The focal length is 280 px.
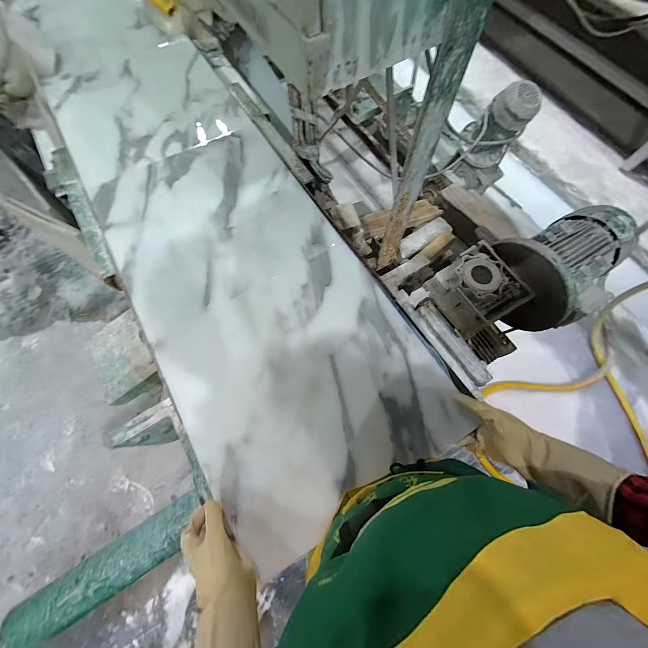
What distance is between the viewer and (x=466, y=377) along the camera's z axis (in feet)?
1.877

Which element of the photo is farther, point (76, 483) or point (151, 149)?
point (76, 483)

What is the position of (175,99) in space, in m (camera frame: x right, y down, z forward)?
(-0.423, -0.639, 0.802)

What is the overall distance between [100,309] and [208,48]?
1198 mm

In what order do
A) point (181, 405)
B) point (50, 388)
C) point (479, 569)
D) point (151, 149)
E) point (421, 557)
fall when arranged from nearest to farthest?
point (479, 569) → point (421, 557) → point (181, 405) → point (151, 149) → point (50, 388)

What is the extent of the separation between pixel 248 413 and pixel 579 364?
59.95 inches

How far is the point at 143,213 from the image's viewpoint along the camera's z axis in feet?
2.196

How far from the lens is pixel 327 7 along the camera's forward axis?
0.708 feet

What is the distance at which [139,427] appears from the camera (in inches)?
21.41

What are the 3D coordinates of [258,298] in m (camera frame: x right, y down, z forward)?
(-0.135, -0.053, 0.584)

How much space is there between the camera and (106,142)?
2.417 ft

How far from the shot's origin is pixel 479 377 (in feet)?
1.842

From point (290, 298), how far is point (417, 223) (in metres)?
0.544

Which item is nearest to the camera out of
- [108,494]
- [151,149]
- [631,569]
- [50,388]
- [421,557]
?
[631,569]

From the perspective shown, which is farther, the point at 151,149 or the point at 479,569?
the point at 151,149

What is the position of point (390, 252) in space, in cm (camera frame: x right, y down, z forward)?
(15.5, -16.7, 65.4)

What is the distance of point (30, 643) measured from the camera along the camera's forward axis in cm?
48.6

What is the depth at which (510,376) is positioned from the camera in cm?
145.5

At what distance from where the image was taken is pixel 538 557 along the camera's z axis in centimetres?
17.0

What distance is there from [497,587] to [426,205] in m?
0.892

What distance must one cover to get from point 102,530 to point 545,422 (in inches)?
70.99

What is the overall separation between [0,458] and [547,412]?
7.386 ft

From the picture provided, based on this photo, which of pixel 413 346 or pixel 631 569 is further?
pixel 413 346
